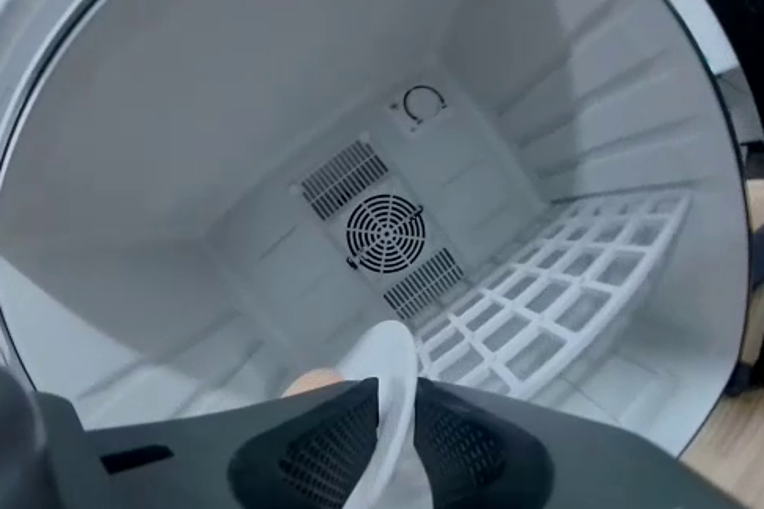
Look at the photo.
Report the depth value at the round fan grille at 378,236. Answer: 24.4 cm.
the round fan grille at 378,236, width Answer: 8.2 cm.
